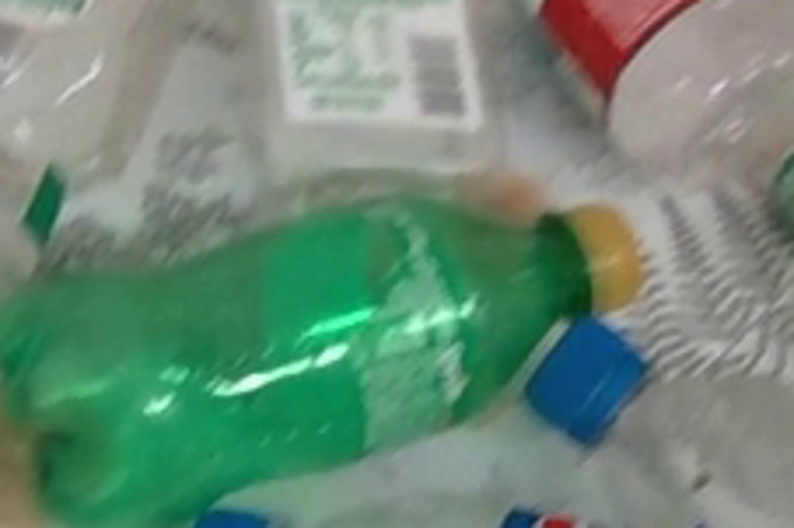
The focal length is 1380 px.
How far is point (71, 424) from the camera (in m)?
0.29
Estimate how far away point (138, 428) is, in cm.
29.7
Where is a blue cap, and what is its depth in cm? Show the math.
Pixel: (585, 379)
Endpoints: (553, 425), (618, 334)
Size in the image = sqrt((618 - 553)^2 + (425 - 334)^2) = 112 px
Physical size ≈ 2.9 cm
Depth = focal length * physical size / size in the image = 1380 * 2.9 / 112 = 35.7 cm
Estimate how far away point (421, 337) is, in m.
0.32
